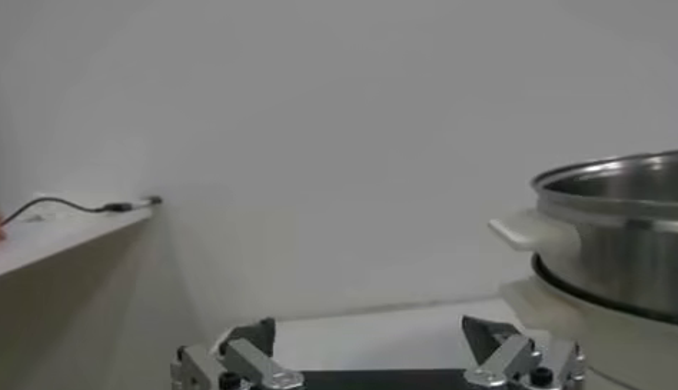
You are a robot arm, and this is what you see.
In three-dimensional space, how far apart are the spot at (459, 352) and the spot at (76, 383), in cm? -> 65.2 cm.
Please estimate how far the spot at (315, 316) lies from the spot at (459, 5). [cm] -> 51.5 cm.
Judge whether the spot at (459, 352) lies more than 40 cm away from the camera. -> Yes.
